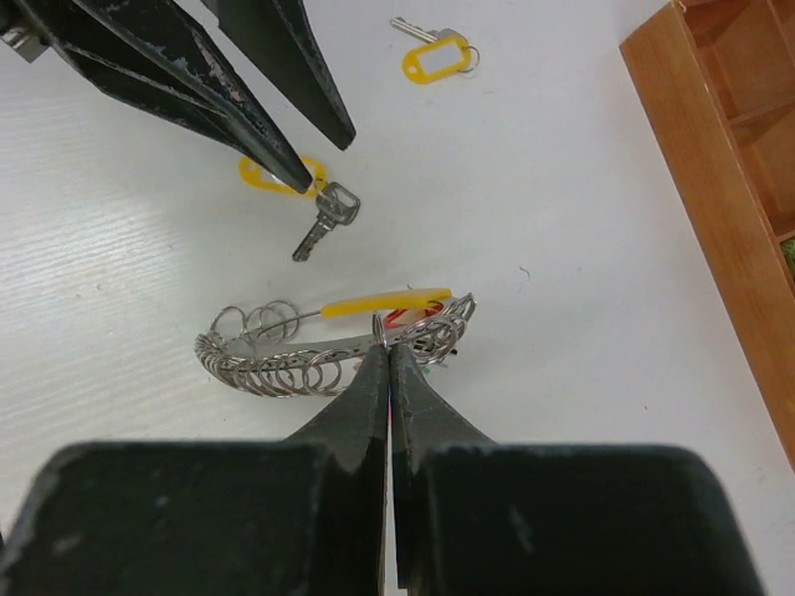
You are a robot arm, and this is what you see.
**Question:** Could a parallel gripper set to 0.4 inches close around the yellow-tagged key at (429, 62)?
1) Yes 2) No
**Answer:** 2

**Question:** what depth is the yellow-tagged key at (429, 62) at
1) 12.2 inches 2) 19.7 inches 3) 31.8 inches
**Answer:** 1

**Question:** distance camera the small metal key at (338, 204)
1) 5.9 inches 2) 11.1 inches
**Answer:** 2

